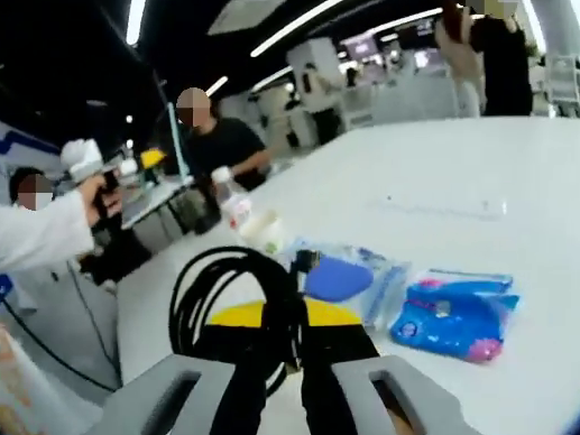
- the surface at column 395, row 54 z distance from camera (feet): 8.8
- depth of the surface at column 239, row 123 (feet): 4.4
- more remote of the surface at column 285, row 104 and the surface at column 347, row 93: surface at column 285, row 104
- sensor-to-surface at column 425, row 150 distance (feet): 1.9
- depth of the surface at column 424, row 261 (feet): 0.9
- camera range to the surface at column 235, row 100 (feet): 15.2
- real distance the surface at column 424, row 261 to the surface at column 425, row 150 (feet): 1.4
- Euclidean the surface at column 395, row 54–the surface at column 285, row 104 (feet): 8.0
